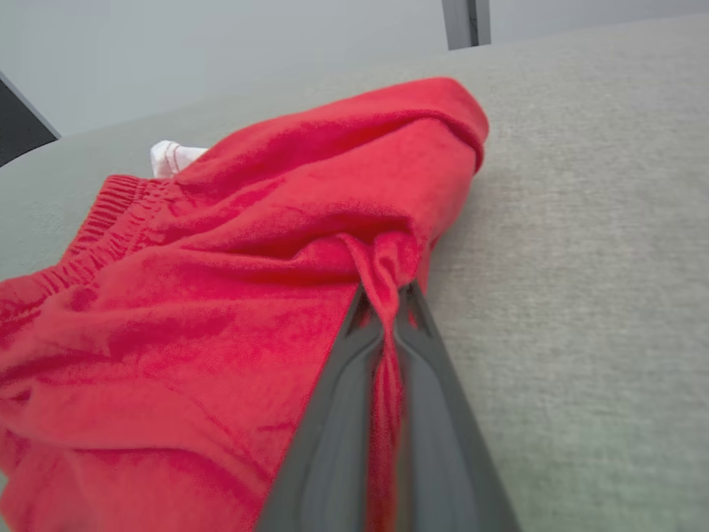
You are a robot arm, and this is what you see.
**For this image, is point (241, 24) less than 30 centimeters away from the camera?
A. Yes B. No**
B. No

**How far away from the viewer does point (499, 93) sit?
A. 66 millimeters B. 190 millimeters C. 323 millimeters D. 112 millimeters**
B. 190 millimeters

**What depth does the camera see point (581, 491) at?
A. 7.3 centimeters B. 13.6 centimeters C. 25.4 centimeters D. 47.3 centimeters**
A. 7.3 centimeters

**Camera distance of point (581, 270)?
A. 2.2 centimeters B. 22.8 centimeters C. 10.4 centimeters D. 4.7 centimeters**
C. 10.4 centimeters

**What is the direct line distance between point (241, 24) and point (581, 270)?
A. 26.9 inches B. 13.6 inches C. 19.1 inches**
A. 26.9 inches

